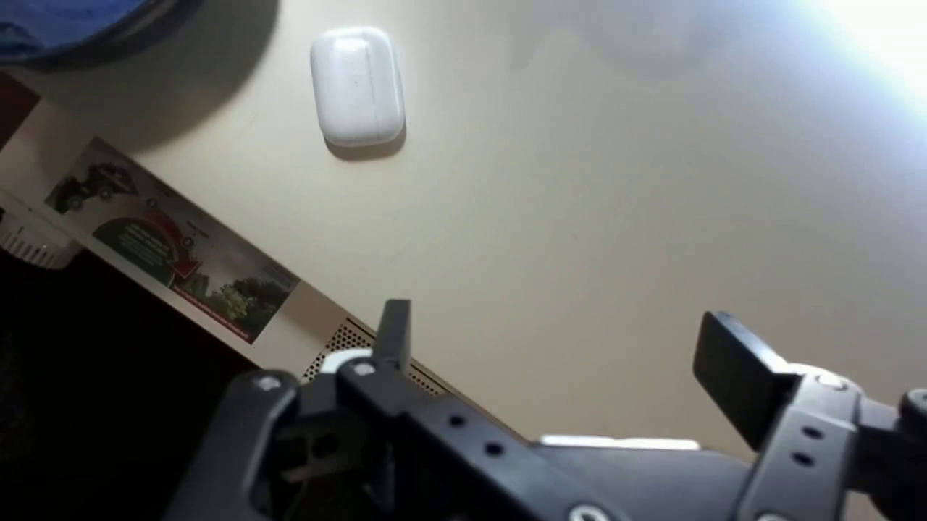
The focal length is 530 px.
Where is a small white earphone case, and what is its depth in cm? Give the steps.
Location: (358, 87)
Edge pixels: (314, 92), (400, 81)
Size in pixels = √((400 − 314)² + (92 − 81)²) = 87 px
Real size ≈ 5.4 cm
Distance from the camera = focal length × real size / size in pixels = 530 × 5.4 / 87 = 32.9 cm
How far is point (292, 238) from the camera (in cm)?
34.8
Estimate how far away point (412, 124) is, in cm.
35.2
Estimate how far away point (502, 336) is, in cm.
36.8
